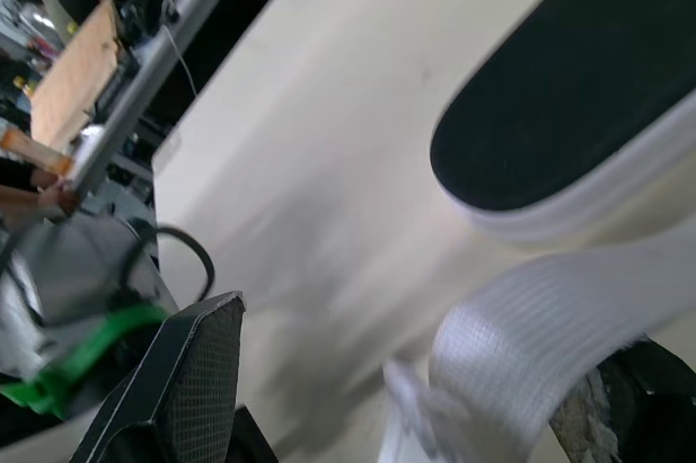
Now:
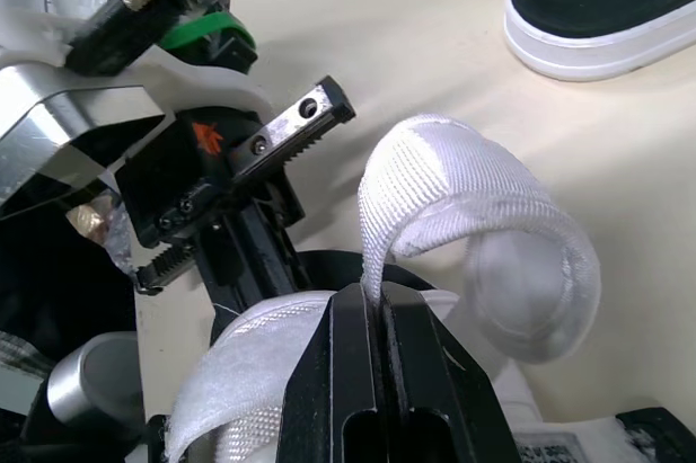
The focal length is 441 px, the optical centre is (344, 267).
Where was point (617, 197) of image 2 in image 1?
hidden
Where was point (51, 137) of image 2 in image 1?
out of view
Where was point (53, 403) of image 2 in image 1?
out of view
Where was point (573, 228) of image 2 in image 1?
moved
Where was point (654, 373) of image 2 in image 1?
out of view
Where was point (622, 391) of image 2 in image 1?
out of view
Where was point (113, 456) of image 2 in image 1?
out of view
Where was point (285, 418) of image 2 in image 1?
on the gripper
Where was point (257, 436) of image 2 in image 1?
out of view
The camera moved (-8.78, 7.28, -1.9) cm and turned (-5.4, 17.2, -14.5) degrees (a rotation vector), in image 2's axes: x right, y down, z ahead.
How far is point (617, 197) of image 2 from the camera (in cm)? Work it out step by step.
Match in image 1: hidden, so can't triangulate
Depth by eye ≈ 17.6 cm
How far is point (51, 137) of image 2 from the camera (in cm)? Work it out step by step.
Match in image 1: out of view, so can't triangulate
Depth by eye ≈ 9.5 cm
